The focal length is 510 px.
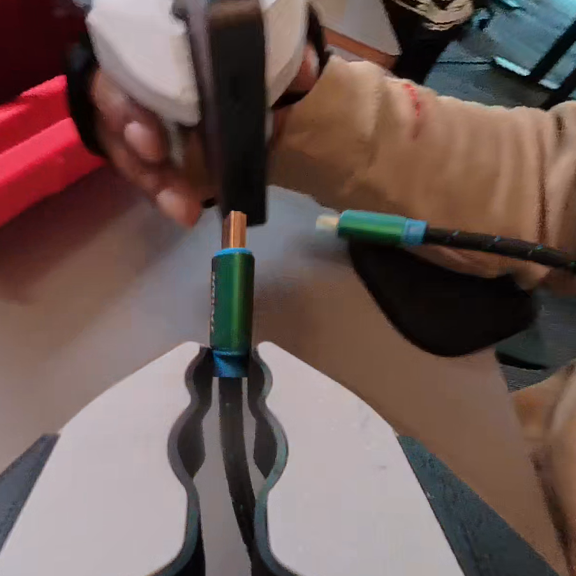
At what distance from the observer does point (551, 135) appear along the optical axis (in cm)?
39.3

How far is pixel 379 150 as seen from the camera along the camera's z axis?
34.0 centimetres

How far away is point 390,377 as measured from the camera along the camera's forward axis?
346mm

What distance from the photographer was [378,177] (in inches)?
13.57

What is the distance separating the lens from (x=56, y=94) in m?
0.360

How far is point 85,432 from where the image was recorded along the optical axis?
8.8 cm

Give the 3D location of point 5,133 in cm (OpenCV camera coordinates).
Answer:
(-17.5, -9.1, 32.3)

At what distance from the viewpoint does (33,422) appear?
0.220 meters

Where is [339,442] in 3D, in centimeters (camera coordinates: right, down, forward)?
(0.9, 2.9, 9.2)

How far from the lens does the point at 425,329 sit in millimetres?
372

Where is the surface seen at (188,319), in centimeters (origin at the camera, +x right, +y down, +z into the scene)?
(-6.0, 2.2, 30.0)

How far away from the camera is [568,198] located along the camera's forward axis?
0.390 m
